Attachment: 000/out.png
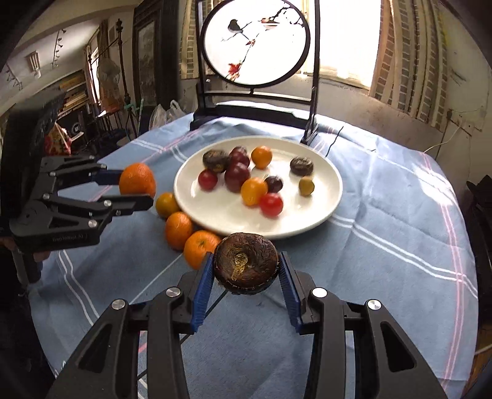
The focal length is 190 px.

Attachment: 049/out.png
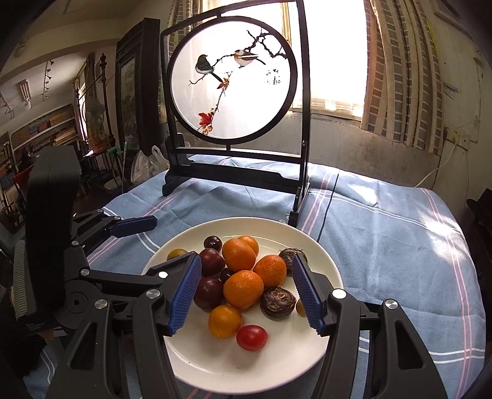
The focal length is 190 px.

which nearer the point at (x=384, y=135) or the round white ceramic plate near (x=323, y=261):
The round white ceramic plate near (x=323, y=261).
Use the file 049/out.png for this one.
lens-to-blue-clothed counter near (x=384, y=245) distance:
10.7 inches.
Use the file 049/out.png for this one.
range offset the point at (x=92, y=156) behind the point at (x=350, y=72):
55.3 inches.
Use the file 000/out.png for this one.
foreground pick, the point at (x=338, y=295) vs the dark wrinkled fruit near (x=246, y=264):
The dark wrinkled fruit near (x=246, y=264).
